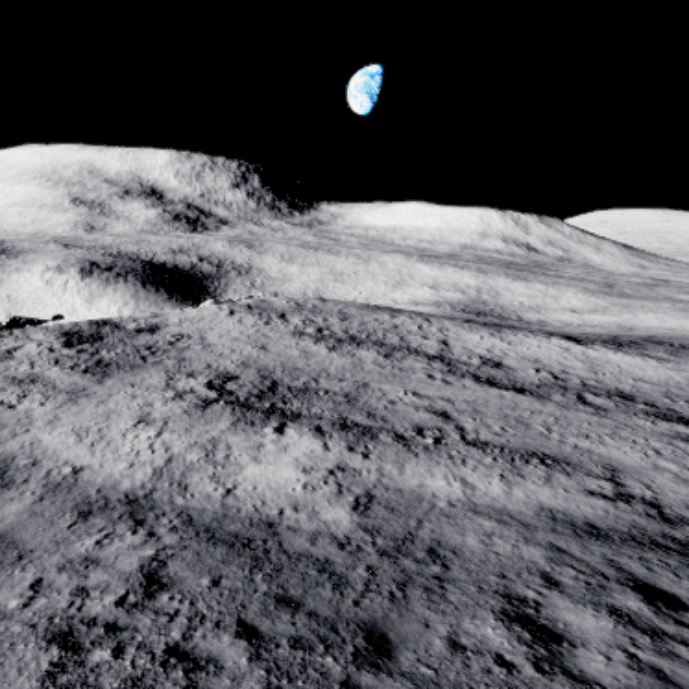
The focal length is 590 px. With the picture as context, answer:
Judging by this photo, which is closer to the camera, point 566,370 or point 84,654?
point 84,654

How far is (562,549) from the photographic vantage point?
1364 cm

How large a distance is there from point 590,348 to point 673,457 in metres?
26.3

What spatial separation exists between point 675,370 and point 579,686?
124 ft

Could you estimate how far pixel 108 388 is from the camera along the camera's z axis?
27.0 m

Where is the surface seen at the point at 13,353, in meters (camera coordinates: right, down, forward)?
(-17.85, 0.35, 32.40)

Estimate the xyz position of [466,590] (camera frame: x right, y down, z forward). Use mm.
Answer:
(2234, 4405, 11447)

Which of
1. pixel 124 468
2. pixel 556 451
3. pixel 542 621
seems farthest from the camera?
pixel 556 451

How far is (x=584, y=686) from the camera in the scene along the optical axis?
28.0 ft

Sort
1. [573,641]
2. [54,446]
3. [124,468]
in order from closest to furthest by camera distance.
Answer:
[573,641]
[124,468]
[54,446]

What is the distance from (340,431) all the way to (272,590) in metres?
11.4

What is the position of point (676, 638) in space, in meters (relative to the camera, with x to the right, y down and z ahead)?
(5.25, 4.56, 9.96)

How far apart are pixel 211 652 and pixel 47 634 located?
2558 mm

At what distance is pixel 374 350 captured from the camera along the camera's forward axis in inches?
1580

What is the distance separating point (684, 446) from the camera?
76.8 ft

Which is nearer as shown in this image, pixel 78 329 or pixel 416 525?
pixel 416 525

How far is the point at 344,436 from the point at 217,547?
30.3 ft

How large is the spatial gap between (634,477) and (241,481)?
1218 cm

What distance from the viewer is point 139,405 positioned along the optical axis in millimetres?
24309

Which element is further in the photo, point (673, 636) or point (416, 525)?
point (416, 525)

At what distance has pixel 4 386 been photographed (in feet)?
85.7

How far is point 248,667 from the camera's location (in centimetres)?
847

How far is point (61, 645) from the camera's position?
900 cm
